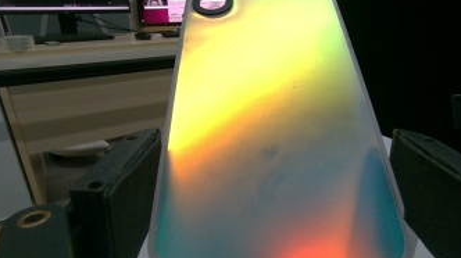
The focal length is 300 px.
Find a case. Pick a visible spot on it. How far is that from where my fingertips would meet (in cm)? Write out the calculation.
Where the fingertips would meet: at (270, 146), depth ≈ 11.2 cm
Case: at (275, 135), depth ≈ 9.5 cm
Ahead = object depth − fingertip depth = 9.5 − 11.2 = -1.7 cm
Right of the fingertips ≈ 0.0 cm
Down from the fingertips ≈ -0.5 cm
Straight-line distance = √(ahead² + right² + down²) = √((-1.7)² + 0.0² + (-0.5)²) = 1.8 cm
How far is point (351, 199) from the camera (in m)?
0.08
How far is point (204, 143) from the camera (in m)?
0.09
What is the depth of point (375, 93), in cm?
133.5
